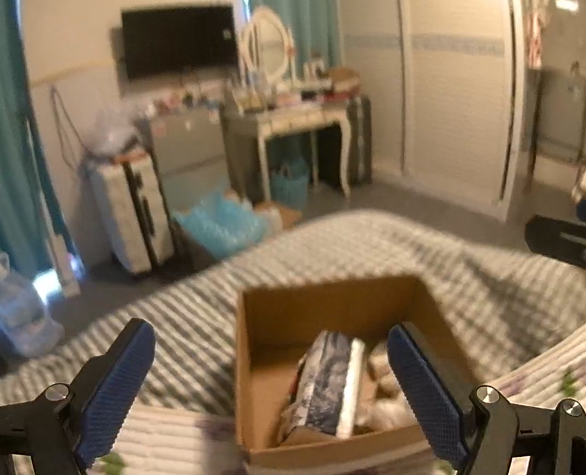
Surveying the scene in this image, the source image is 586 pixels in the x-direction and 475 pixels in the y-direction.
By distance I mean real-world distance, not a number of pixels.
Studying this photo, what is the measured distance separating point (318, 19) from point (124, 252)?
85.19 inches

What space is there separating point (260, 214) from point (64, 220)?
115.4 centimetres

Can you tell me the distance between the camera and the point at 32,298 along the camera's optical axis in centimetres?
113.3

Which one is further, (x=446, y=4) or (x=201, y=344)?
(x=446, y=4)

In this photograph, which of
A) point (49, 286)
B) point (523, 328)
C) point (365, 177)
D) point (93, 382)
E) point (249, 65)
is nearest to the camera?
point (93, 382)

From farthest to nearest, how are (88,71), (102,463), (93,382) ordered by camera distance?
(88,71), (102,463), (93,382)

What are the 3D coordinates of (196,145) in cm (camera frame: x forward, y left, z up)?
(165.7, 49.6, 47.9)

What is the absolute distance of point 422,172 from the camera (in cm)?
238.6

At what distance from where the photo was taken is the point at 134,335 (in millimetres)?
99

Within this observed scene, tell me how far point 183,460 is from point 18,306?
1313 mm

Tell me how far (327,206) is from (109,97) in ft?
5.117

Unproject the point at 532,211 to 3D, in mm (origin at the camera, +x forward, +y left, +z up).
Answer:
(2102, -1840, 195)

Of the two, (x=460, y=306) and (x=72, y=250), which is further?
(x=72, y=250)

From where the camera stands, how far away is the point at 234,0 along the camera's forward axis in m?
1.802

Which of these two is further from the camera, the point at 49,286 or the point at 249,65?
the point at 249,65

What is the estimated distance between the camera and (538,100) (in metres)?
2.241

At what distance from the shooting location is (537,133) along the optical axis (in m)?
2.392

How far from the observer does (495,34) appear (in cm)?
150.0

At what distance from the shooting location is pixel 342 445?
220mm

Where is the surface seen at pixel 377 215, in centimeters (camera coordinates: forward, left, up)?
(72.6, -18.6, 4.7)

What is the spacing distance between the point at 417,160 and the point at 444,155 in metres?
0.243

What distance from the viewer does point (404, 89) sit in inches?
86.66

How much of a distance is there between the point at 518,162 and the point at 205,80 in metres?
2.073
